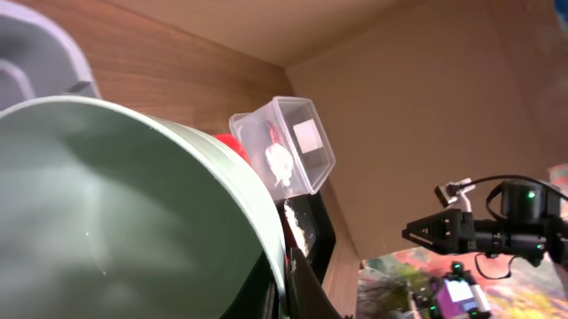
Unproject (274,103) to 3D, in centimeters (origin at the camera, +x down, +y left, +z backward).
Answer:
(-9.3, 1.6, -47.0)

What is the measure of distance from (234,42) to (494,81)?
29.81 inches

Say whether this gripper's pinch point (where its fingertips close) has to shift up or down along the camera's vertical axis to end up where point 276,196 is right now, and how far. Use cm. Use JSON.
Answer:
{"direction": "down", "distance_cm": 3.1}

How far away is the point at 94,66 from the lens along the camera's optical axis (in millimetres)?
302

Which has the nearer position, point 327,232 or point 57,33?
point 57,33

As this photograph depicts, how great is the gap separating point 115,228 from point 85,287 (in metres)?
0.03

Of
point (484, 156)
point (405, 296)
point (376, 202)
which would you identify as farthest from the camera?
point (405, 296)

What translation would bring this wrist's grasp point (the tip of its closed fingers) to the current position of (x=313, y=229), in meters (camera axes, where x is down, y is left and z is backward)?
(0.141, -0.075, -0.637)

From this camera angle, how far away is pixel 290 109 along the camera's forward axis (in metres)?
0.73

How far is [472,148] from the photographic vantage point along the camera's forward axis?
2.946 ft

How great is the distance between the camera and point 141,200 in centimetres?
13.2

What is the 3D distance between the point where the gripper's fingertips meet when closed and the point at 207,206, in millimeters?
47

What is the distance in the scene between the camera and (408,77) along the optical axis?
0.91 m

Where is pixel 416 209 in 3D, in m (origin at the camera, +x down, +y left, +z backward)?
(0.170, -0.455, -0.990)

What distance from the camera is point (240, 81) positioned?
0.64 meters

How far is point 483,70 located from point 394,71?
0.25 meters

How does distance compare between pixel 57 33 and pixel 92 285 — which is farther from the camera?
pixel 57 33

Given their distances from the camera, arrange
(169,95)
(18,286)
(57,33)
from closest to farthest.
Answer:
(18,286) → (57,33) → (169,95)

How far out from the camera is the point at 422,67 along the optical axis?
2.921ft

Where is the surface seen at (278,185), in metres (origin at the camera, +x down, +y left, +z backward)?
(0.045, 0.011, -0.512)

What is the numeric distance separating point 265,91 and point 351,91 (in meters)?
0.35

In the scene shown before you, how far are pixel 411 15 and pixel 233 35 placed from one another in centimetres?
58.5

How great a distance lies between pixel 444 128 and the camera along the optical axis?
0.91 meters

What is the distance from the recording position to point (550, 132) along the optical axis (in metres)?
0.82

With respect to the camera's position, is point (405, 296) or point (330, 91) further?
point (405, 296)

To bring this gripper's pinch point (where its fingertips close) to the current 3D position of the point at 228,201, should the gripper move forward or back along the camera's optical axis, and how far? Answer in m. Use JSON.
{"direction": "forward", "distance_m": 0.026}
